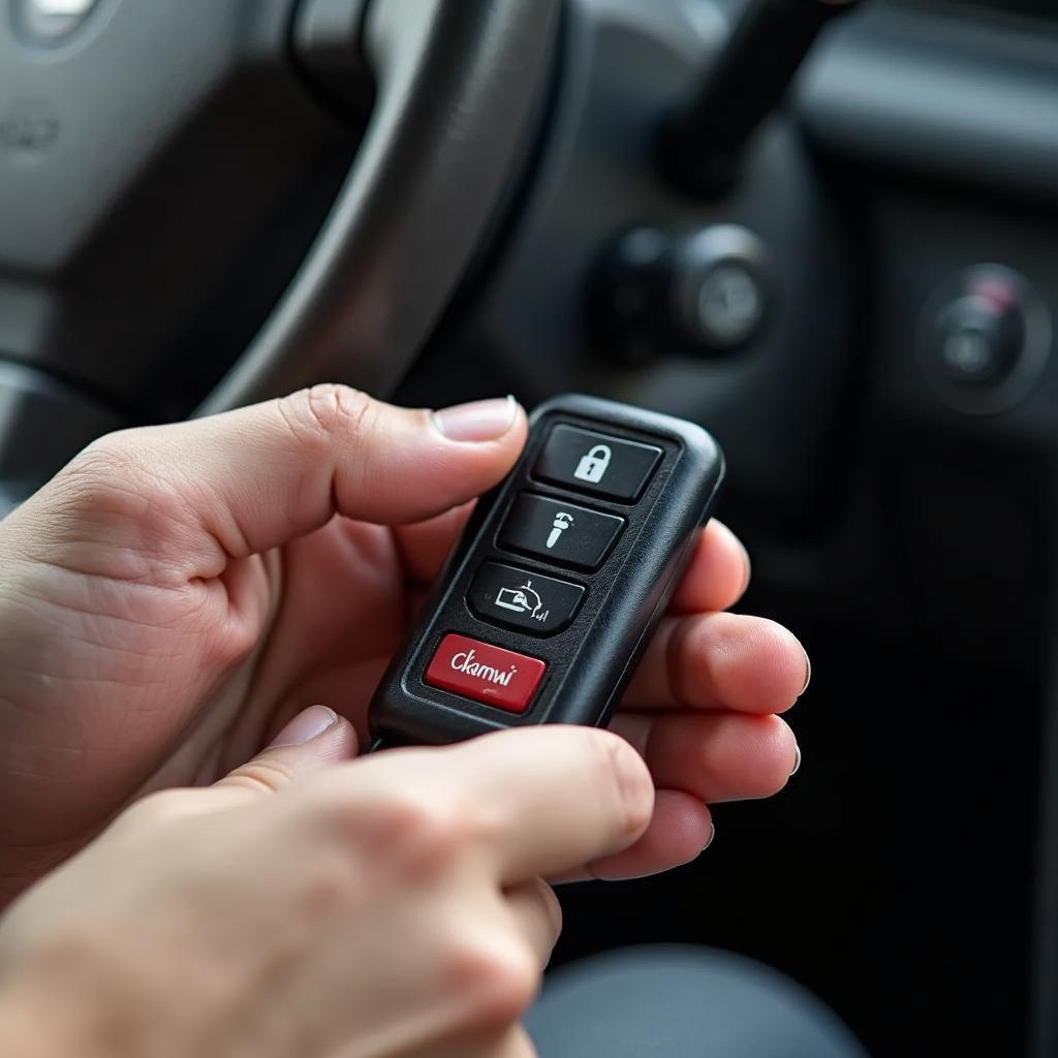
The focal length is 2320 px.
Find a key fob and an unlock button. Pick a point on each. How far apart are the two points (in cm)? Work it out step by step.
Key fob: at (554, 577), depth ≈ 36.5 cm
Unlock button: at (560, 531), depth ≈ 37.0 cm
Difference across the image ≈ 0.7 cm
Depth difference = 37.0 - 36.5 = 0.5 cm
Total distance = √(difference across the image² + depth difference²) = √(0.7² + 0.5²) = 0.9 cm
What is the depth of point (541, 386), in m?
0.45
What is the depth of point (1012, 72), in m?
0.47
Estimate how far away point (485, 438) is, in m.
0.37
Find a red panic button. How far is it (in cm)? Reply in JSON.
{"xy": [485, 673], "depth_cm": 35.3}
